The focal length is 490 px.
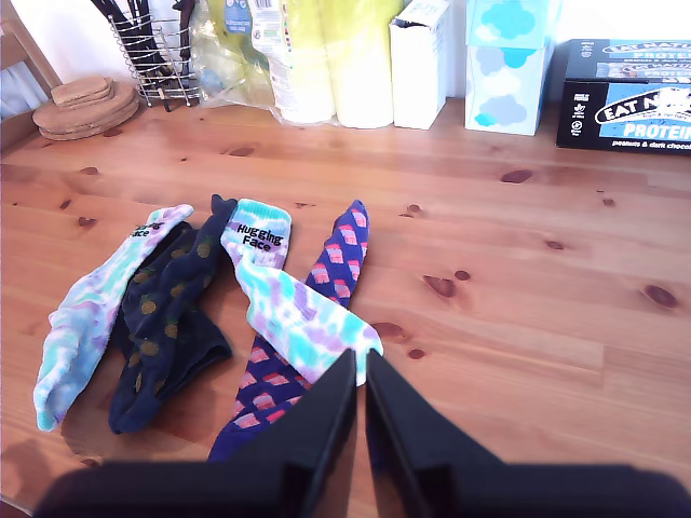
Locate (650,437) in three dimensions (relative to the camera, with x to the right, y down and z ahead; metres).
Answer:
(0.214, 0.126, 0.352)

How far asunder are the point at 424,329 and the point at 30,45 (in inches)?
35.46

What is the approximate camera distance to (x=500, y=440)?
364 millimetres

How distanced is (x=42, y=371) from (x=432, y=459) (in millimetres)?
437

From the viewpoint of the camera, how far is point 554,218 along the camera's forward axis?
544 mm

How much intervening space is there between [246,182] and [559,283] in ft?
1.41

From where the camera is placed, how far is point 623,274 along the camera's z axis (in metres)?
0.47

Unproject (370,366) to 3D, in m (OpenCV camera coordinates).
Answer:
(0.004, 0.026, 0.121)

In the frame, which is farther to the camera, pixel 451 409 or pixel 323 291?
pixel 323 291

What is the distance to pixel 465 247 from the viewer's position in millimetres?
528

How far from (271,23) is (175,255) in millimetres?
376

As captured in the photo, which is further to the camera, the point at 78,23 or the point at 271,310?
the point at 78,23

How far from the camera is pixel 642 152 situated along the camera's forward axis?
2.013ft

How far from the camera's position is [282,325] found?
0.43 m

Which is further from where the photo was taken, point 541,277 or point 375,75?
point 375,75

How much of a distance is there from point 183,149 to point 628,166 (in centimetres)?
64.1

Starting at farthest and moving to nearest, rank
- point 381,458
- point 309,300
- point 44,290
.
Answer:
point 44,290
point 309,300
point 381,458

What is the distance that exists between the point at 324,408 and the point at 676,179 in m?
0.62

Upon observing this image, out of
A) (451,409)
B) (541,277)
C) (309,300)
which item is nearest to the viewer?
(451,409)

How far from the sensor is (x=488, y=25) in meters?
0.61

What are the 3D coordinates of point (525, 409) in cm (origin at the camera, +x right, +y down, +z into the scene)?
(13.3, 11.5, 38.0)

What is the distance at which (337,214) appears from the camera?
0.60m

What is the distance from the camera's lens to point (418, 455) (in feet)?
0.26
